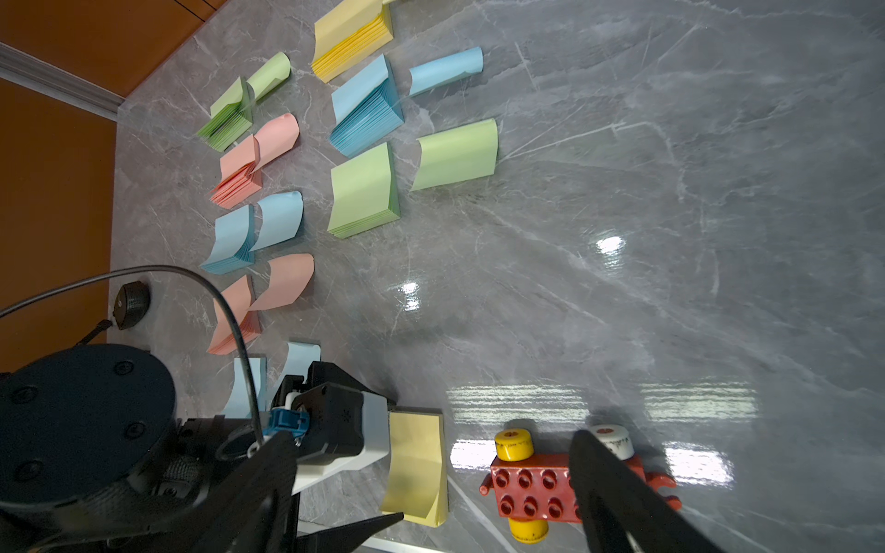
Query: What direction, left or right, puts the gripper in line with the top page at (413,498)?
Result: left
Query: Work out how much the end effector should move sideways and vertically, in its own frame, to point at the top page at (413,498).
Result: left 1.7 cm, down 18.5 cm
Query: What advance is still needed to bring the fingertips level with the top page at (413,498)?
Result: 8.8 cm
